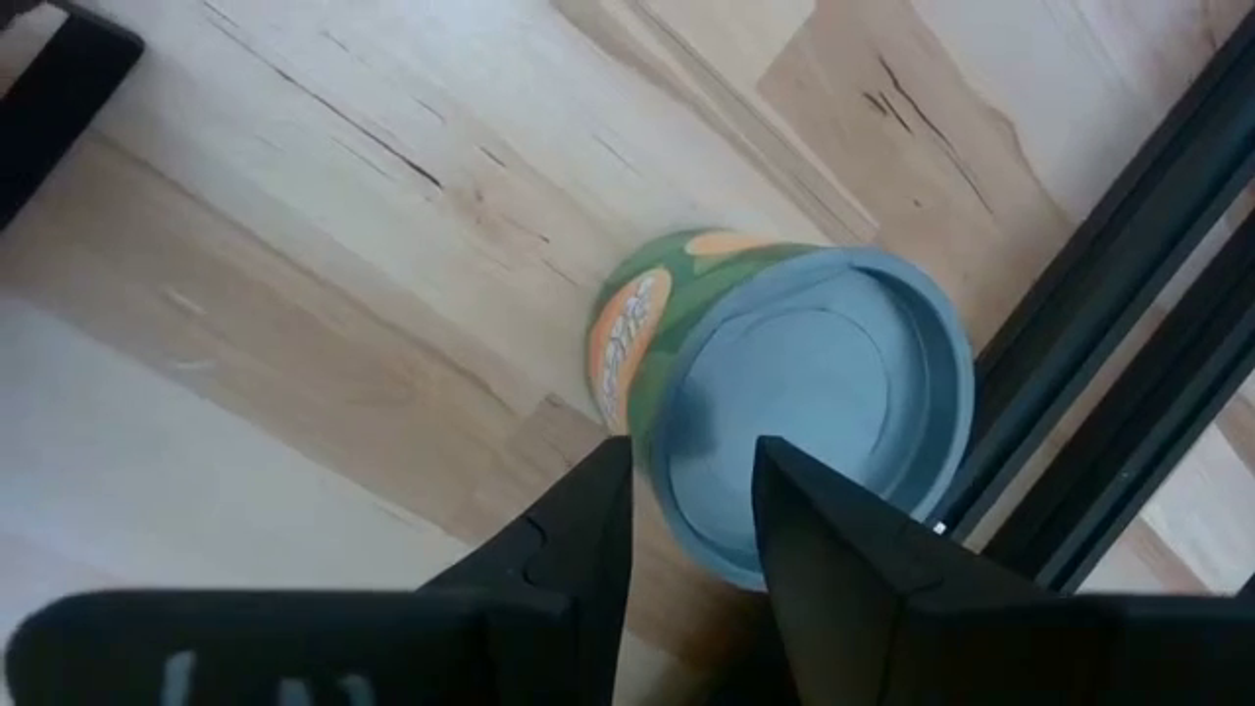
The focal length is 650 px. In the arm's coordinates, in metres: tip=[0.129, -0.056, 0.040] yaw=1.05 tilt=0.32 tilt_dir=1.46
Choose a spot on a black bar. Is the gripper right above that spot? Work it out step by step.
Black bar: at (1118, 295)
Going straight down, the gripper lands at: (680, 450)
Gap right in the image ≈ 0.160 m
Gap up in the image ≈ 0.017 m
Image right, in the arm's axes = (cos(yaw), sin(yaw)) = (cos(1.05), sin(1.05)) = (0.498, 0.867)
Image up, in the arm's axes = (-sin(yaw), cos(yaw)) = (-0.867, 0.498)
Move = gap right * image right + gap up * image up = 0.160 * (0.498, 0.867) + 0.017 * (-0.867, 0.498) = (0.065, 0.147) m
New position = tip + move = (0.129, -0.056) + (0.065, 0.147) = (0.194, 0.091) m
Distance to move = sqrt(0.065^2 + 0.147^2) = 0.161 m
Lined up (within 0.02 m)? 0.161 >= 0.02, so no
